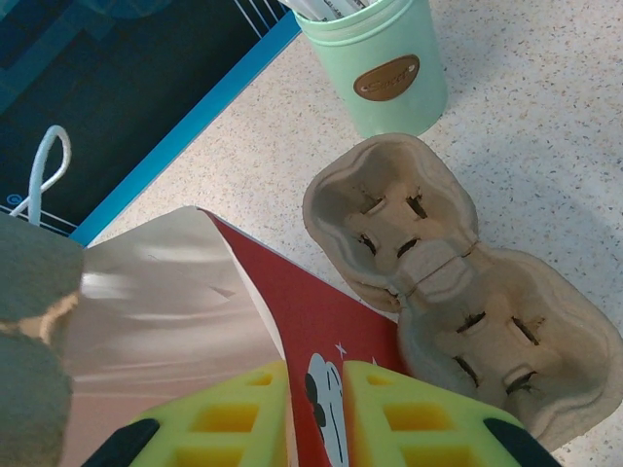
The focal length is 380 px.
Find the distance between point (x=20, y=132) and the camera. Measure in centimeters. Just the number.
49.6

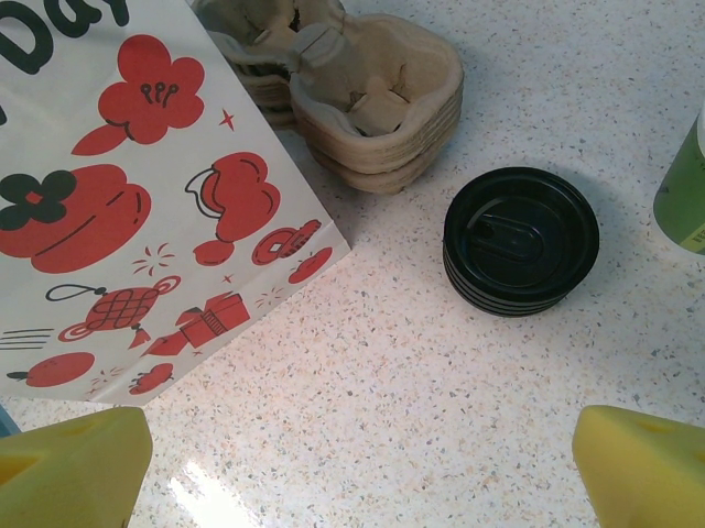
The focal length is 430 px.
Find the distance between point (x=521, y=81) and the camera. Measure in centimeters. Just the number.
36.6

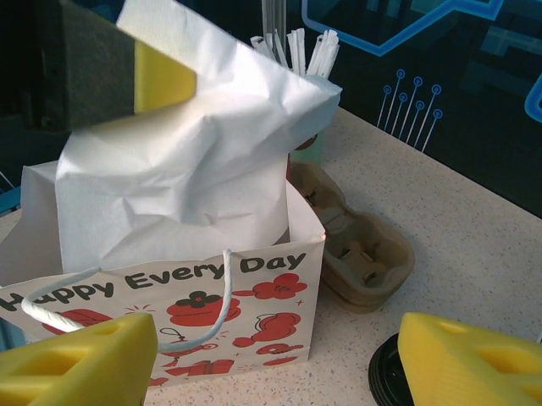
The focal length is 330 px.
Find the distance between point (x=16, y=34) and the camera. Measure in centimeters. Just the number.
14.3

